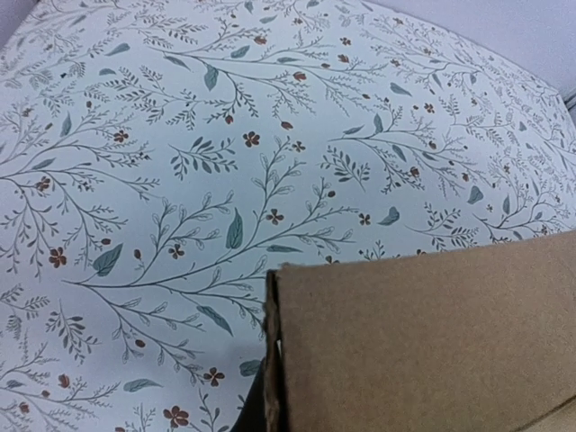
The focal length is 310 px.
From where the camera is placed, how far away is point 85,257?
0.713 ft

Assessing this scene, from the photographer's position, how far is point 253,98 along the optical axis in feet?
0.988

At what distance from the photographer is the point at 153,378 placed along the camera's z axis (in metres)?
0.197

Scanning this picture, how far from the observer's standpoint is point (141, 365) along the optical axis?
0.199 m

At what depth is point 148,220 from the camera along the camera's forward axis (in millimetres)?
240

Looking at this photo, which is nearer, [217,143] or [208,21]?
[217,143]

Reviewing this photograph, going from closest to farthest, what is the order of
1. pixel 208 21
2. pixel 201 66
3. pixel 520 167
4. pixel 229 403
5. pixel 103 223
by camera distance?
pixel 229 403
pixel 103 223
pixel 201 66
pixel 208 21
pixel 520 167

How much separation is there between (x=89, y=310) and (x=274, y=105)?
25.9 cm

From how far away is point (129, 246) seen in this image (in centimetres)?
22.9

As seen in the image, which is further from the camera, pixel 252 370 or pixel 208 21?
pixel 208 21

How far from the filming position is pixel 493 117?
381mm

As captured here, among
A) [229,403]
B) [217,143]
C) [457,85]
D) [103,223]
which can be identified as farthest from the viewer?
[457,85]

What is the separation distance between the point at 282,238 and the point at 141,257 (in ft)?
0.386

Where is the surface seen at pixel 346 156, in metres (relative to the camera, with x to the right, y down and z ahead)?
(0.061, -0.055, 0.297)

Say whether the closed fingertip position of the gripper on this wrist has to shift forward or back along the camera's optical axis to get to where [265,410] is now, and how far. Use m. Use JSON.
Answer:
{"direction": "back", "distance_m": 0.029}

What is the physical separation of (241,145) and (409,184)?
0.574ft

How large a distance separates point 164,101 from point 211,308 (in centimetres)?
20.6

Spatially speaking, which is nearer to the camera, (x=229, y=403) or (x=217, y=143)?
(x=229, y=403)

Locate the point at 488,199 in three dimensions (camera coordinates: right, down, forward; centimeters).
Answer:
(24.9, -1.5, 32.0)

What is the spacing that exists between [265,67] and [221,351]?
0.956ft

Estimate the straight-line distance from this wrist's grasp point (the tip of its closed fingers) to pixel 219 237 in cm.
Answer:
16.6

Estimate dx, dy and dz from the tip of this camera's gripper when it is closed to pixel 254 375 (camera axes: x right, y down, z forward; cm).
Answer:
(-2.4, 7.4, 12.0)

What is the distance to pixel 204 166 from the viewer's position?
265mm

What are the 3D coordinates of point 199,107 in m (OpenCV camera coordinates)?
(-0.085, -0.104, 0.286)

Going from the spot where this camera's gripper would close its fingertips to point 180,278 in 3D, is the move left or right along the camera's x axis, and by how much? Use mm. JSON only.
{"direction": "left", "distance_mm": 83}

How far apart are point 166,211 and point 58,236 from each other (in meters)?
0.104

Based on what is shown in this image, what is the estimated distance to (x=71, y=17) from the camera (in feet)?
1.007
